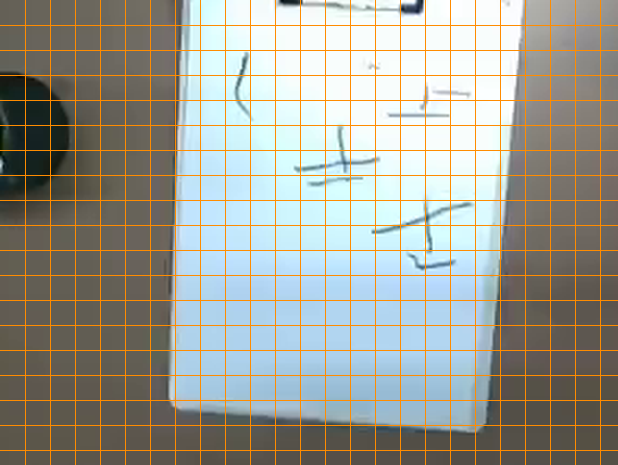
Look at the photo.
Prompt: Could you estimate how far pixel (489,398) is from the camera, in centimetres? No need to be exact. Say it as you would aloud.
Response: Fifty-seven centimetres

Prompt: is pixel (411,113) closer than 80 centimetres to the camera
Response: Yes

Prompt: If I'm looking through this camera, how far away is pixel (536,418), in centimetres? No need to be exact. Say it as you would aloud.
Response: Fifty-seven centimetres

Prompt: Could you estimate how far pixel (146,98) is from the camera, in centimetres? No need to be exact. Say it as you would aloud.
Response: Fifty-seven centimetres

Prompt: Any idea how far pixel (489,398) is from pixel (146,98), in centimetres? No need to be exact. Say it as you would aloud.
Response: Thirty-one centimetres

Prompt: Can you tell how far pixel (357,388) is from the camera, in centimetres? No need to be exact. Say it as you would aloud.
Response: Fifty-eight centimetres

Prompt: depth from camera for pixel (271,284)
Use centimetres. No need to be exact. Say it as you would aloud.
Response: Fifty-seven centimetres

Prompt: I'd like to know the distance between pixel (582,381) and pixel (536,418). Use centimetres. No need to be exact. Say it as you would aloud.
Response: Four centimetres

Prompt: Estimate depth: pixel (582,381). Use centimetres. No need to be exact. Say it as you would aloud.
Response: Fifty-six centimetres

